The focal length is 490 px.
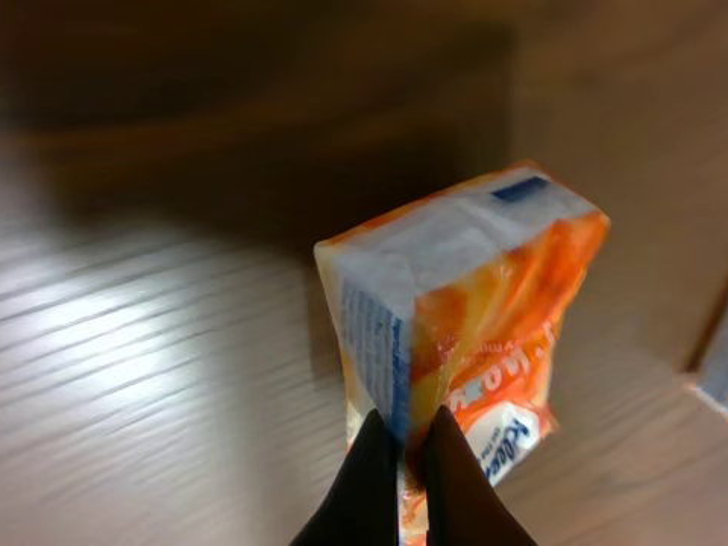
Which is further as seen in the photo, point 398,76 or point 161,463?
point 161,463

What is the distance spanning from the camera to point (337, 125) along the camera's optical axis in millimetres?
106

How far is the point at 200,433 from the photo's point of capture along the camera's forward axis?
0.133 m

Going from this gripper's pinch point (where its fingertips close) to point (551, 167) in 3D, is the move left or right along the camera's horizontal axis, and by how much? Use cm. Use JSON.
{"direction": "right", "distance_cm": 4.4}

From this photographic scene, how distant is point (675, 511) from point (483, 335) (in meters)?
0.292

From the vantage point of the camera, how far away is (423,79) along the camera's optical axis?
0.352 ft

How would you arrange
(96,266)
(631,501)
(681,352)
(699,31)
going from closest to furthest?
(96,266) → (699,31) → (681,352) → (631,501)

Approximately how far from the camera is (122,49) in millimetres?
87

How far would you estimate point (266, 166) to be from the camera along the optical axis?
0.344 ft

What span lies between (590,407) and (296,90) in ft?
0.557

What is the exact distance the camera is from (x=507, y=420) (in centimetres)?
11.7

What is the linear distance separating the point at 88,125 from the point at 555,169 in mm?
110

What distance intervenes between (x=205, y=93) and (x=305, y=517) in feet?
0.444

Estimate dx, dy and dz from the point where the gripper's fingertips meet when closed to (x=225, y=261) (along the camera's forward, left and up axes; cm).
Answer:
(1.7, 3.8, 3.7)

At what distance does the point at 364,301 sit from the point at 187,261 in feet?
0.153

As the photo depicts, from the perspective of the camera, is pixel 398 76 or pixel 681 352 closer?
pixel 398 76

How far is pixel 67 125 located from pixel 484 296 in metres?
0.079

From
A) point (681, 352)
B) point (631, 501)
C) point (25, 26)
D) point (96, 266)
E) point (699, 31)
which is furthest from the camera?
point (631, 501)

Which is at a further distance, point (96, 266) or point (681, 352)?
point (681, 352)

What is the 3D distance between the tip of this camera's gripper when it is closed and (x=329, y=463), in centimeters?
6.9

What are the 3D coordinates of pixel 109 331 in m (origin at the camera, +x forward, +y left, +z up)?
(0.111, 0.055, -0.013)

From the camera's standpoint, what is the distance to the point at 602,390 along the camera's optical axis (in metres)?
0.193

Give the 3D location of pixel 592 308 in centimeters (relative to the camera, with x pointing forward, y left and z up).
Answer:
(16.5, -7.9, -1.2)

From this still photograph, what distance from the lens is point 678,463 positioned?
255 mm

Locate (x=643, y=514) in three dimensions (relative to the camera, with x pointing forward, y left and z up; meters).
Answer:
(0.270, -0.161, -0.139)

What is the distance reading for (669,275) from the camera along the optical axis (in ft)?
0.564

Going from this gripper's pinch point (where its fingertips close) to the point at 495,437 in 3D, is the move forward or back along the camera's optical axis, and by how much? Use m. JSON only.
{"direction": "forward", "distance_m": 0.022}
